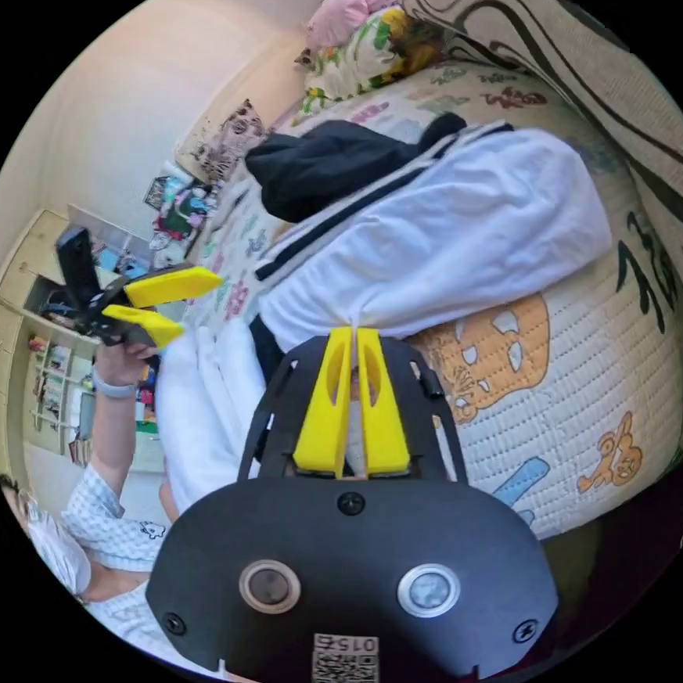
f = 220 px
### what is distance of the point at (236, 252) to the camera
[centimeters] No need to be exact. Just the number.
54

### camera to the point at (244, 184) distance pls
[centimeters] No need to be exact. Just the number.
88

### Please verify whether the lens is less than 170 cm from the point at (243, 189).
Yes.

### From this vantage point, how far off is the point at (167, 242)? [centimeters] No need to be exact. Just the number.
163

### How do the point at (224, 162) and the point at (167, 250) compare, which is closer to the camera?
point at (224, 162)

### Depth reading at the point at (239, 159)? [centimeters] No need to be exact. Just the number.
116

